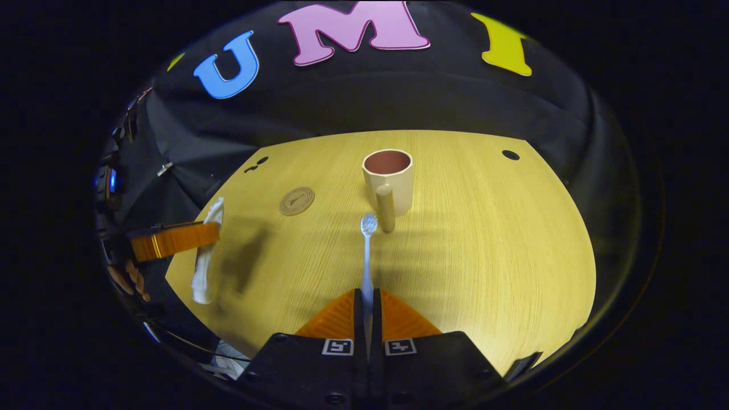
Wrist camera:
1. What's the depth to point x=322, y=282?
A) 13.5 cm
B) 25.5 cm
B
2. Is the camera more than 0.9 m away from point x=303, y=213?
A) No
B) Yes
A
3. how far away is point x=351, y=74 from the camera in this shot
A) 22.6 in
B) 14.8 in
B
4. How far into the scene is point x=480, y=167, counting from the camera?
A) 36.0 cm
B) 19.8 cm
A
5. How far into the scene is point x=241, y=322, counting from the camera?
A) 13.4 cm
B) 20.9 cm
B
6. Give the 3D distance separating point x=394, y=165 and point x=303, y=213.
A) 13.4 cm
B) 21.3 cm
B
